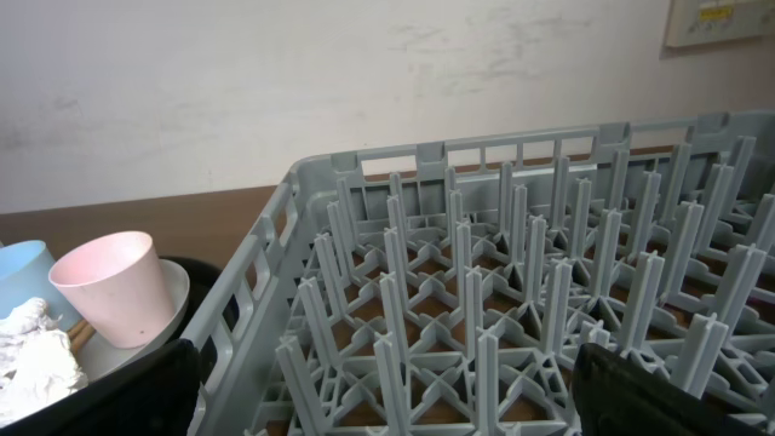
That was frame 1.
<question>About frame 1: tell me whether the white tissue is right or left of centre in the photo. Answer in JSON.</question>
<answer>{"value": "left"}</answer>
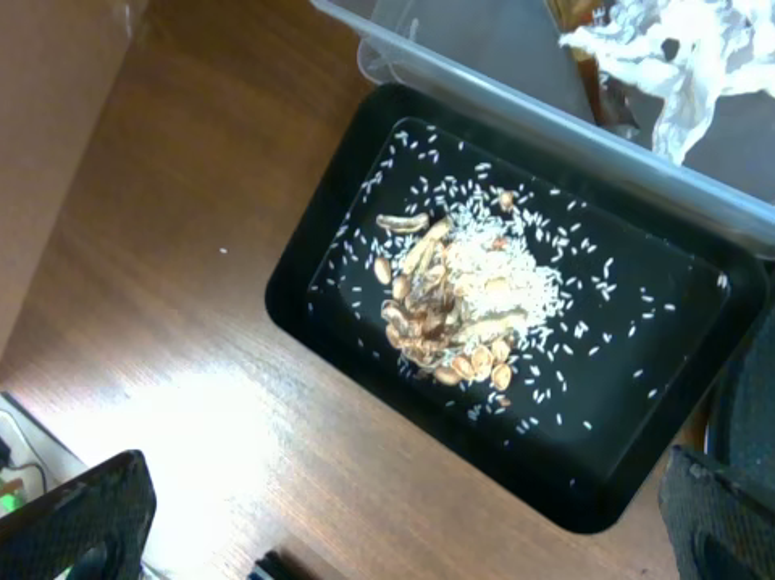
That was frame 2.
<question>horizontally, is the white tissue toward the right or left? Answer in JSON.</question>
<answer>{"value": "right"}</answer>
